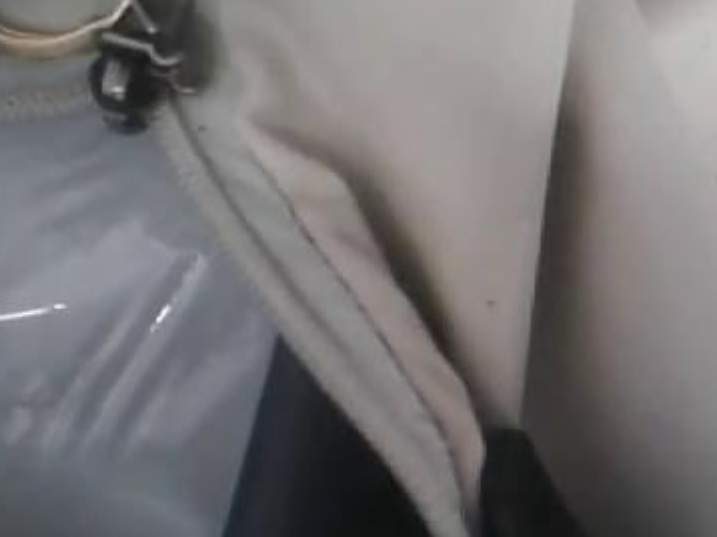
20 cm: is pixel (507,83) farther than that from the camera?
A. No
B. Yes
A.
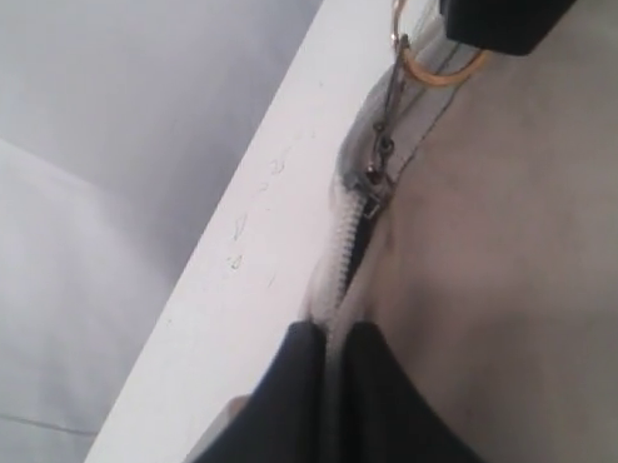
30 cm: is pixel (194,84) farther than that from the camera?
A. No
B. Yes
B.
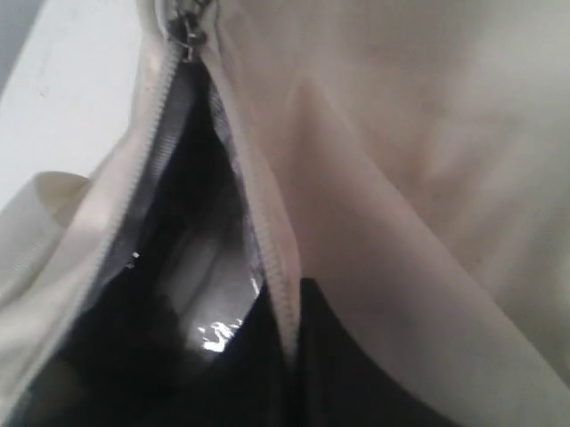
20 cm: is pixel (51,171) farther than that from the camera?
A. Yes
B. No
A.
